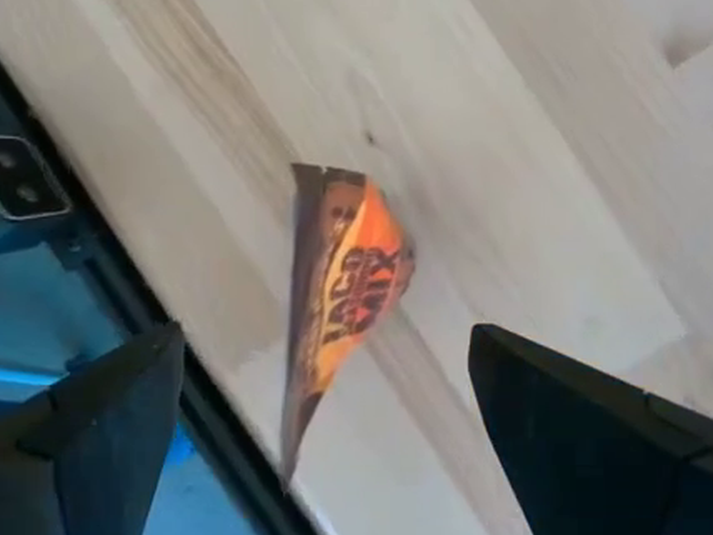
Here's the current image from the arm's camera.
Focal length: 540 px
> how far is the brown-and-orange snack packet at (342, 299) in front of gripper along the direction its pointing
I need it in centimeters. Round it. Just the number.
6
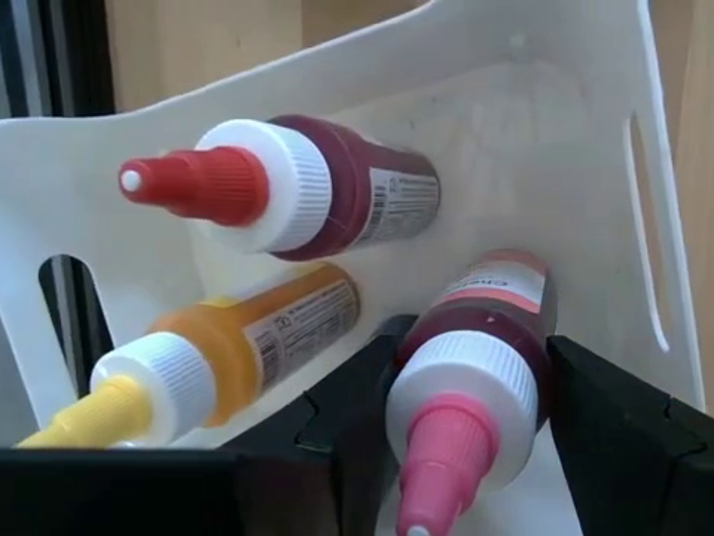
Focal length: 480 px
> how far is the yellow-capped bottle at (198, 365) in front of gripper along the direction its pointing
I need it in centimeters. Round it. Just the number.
1
